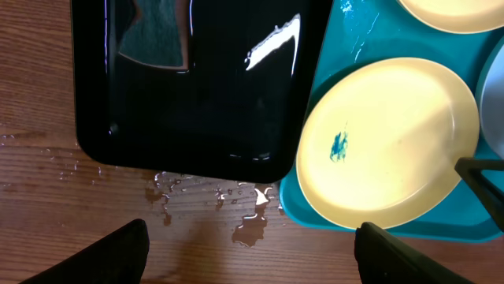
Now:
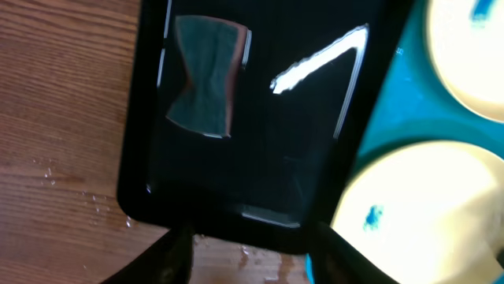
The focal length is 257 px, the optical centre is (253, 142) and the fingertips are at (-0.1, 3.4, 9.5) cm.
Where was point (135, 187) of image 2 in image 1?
[98, 129]
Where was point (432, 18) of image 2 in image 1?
out of view
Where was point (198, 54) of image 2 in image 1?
out of view
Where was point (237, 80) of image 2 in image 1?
[190, 5]
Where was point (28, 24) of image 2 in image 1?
out of view
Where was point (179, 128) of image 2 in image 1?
[133, 63]
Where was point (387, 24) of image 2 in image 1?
out of view
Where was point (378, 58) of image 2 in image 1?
out of view
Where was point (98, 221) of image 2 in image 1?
[68, 176]
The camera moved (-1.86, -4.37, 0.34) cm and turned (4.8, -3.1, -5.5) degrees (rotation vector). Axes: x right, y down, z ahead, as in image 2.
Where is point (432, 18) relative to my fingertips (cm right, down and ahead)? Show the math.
In image 1: out of view, so can't triangulate
Depth by eye ≈ 20.0 cm
Right of the camera ≈ 14.2 cm
Down from the camera ≈ -9.8 cm
Offset = (right, down, depth) - fingertips = (14.2, -9.8, 20.0) - (-0.1, 3.4, 9.5) = (14.3, -13.2, 10.5) cm
Would the fingertips close on that exact spot? no
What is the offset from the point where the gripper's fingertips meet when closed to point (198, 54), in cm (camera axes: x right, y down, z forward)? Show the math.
In image 1: out of view, so can't triangulate
Depth by eye ≈ 20.0 cm
Right of the camera = (x - centre x) × depth / focal length = (198 - 253) × 20.0 / 257 = -4.3 cm
Down from the camera = (y - centre y) × depth / focal length = (54 - 142) × 20.0 / 257 = -6.8 cm
Offset = (right, down, depth) - fingertips = (-4.3, -6.8, 20.0) - (-0.1, 3.4, 9.5) = (-4.2, -10.2, 10.5) cm
Would the fingertips close on that exact spot? no
